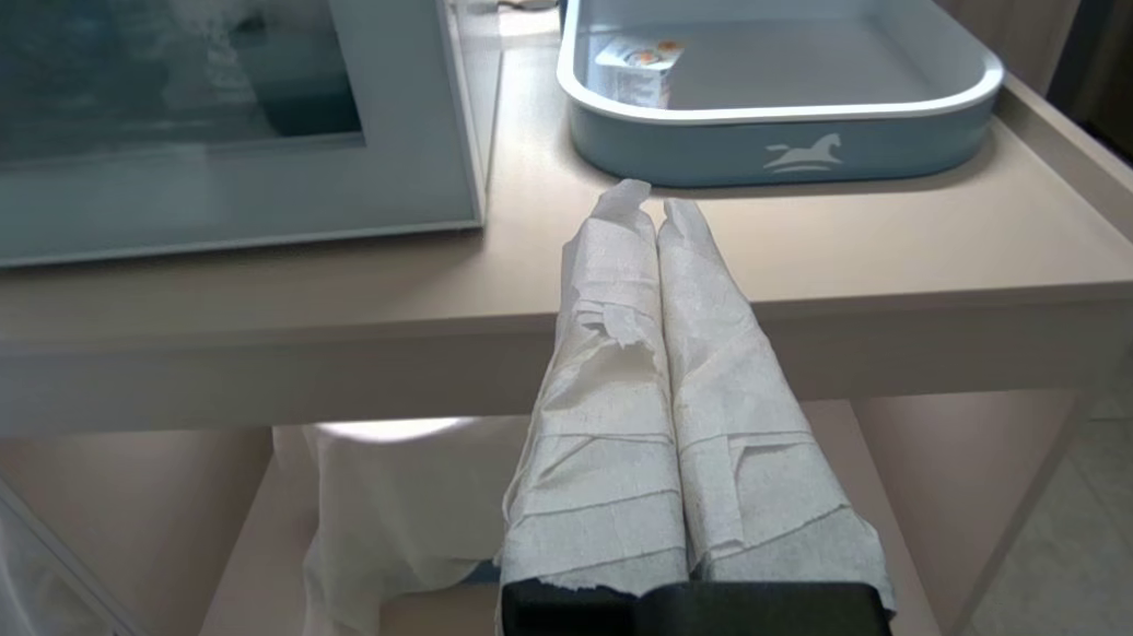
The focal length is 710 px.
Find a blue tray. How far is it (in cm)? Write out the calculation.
Position in the image: (785, 138)
Edges: (558, 84), (1001, 62)
Size in pixels = sqrt((1001 - 558)**2 + (84 - 62)**2) = 444 px
Real size ~ 34.6 cm
Depth = focal length * real size / size in pixels = 710 * 34.6 / 444 = 55.3 cm
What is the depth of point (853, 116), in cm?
50.2
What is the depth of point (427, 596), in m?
0.800
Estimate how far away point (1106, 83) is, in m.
2.159
